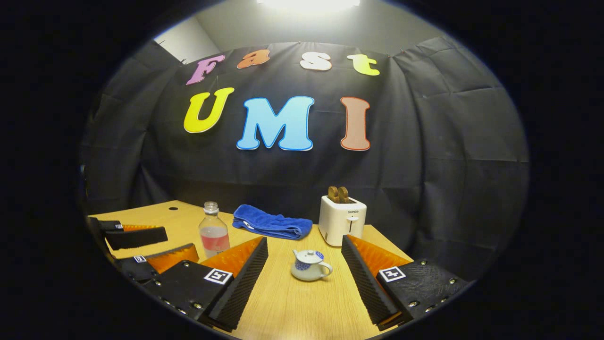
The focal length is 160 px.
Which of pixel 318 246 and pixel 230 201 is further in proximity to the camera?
pixel 230 201

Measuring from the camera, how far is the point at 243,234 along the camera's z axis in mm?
484

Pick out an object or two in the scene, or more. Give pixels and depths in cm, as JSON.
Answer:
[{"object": "folded blue towel", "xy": [271, 222], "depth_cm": 58.4}, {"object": "white toaster", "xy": [340, 219], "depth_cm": 43.7}, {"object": "bottle", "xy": [213, 233], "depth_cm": 22.3}, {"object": "small white-and-blue teapot", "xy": [309, 265], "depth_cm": 26.5}]

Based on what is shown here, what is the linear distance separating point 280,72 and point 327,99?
0.337m

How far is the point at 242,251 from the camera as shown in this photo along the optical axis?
108 millimetres

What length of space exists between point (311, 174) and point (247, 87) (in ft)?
2.075

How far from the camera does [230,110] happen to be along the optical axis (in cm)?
64.4

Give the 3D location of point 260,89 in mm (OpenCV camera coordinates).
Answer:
(-217, -501, 660)

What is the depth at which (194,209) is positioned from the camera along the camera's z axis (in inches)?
24.81

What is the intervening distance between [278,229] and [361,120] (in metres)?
0.682

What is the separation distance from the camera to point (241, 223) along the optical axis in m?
0.538

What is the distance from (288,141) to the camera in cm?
64.3

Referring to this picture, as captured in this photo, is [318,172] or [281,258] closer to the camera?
[281,258]

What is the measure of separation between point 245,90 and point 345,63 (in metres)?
0.649

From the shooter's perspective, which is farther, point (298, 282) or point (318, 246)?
point (318, 246)

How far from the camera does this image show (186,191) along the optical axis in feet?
2.109

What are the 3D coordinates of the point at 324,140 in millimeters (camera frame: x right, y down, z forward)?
(103, -170, 659)

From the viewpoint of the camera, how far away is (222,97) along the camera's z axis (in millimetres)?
640
